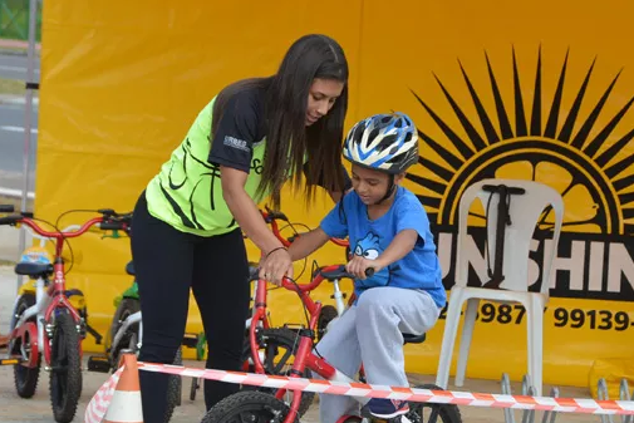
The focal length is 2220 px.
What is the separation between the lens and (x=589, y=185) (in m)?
12.6

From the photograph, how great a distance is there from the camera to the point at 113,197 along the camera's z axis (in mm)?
12925

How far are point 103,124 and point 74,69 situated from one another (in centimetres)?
37

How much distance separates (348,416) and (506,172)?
16.9 ft

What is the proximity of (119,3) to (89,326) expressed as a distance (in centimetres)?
201

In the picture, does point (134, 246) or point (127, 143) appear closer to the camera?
point (134, 246)

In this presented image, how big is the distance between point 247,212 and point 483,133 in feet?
18.6

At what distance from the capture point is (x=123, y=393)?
7.00 meters

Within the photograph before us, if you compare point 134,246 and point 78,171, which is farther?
point 78,171

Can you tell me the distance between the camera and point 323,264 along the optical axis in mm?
12861

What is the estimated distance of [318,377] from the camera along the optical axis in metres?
7.75

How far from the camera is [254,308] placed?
1059 centimetres

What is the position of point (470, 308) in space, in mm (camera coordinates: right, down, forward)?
(840, 530, 12193)

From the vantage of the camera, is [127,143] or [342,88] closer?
[342,88]

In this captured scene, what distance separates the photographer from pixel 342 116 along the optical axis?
744cm

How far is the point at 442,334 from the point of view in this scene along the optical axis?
12875 millimetres

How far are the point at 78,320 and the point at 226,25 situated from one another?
2802 millimetres

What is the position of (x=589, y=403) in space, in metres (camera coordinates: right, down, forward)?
(0.92, 0.65, 7.54)

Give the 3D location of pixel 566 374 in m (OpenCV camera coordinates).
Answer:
(1.43, 0.94, 12.75)

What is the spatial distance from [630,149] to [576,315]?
39.2 inches

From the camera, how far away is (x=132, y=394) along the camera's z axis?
7012 millimetres
